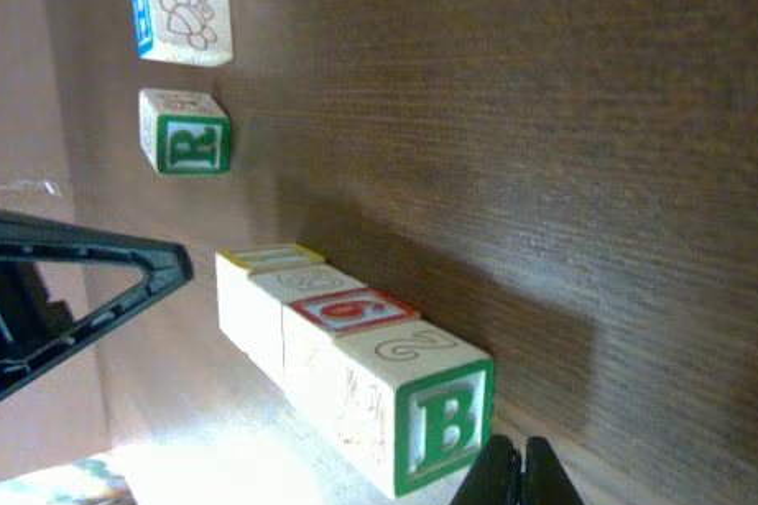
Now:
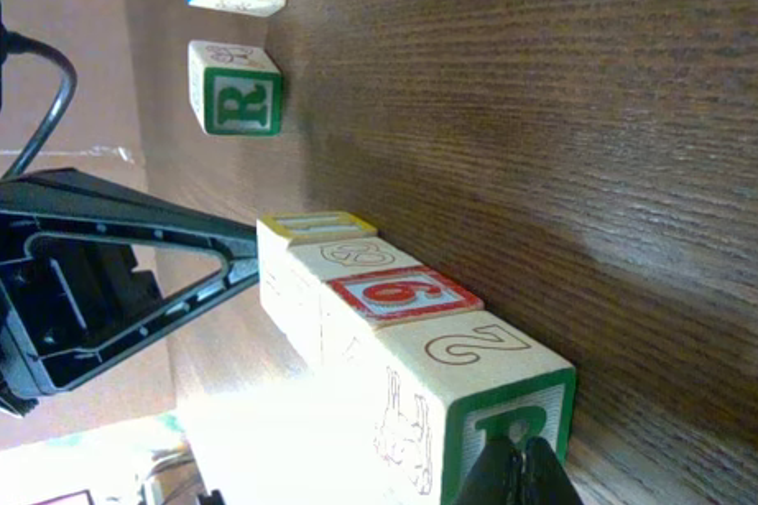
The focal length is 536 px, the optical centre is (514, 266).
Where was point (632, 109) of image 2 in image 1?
[514, 163]
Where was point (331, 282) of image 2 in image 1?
[291, 304]
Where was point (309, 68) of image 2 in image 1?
[257, 116]
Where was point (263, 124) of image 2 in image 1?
[213, 163]
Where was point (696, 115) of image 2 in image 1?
[554, 170]
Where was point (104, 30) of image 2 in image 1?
[26, 62]
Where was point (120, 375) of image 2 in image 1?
[46, 415]
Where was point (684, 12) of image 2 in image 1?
[543, 98]
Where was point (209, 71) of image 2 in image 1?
[162, 118]
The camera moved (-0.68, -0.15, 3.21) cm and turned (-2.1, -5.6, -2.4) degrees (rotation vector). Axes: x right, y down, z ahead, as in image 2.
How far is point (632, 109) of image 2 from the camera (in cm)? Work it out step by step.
Match in image 1: (514, 163)
Lens distortion: small
Without the rotation = (514, 163) rotated by (2.1, 5.6, 2.4) degrees = (572, 143)
Shift in x = 572 - 632 = -60 px
Pixels from centre = 572 - 514 = 58 px
Depth = (focal length * move right - pixels from centre * move ahead) / shift = (536 * (-0.68) - 58 * 3.21) / (-60) = (-364.48 - 186.18) / (-60) = -550.66 / (-60) = 9.2 cm
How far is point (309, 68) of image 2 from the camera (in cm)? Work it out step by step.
Match in image 1: (257, 116)
Lens distortion: small
Without the rotation = (257, 116) rotated by (2.1, 5.6, 2.4) degrees = (323, 92)
Shift in y = 92 - 68 = 24 px
Pixels from centre = 92 - 266 = -174 px
Depth = (focal length * move down - pixels from centre * move ahead) / shift = (536 * (-0.15) - (-174) * 3.21) / 24 = (-80.4 - (-558.54)) / 24 = 478.14 / 24 = 19.9 cm
